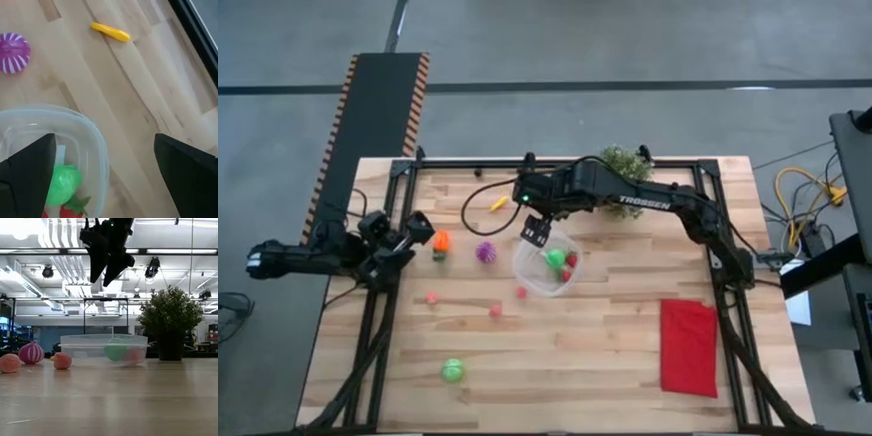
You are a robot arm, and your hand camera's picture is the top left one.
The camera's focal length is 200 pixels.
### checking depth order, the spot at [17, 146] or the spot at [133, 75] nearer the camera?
The spot at [17, 146] is the nearer one.

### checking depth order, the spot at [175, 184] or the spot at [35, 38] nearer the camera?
The spot at [175, 184] is the nearer one.

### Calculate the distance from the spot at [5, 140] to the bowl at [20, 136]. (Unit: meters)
~0.022 m

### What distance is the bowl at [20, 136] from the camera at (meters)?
It's about 0.273 m away.

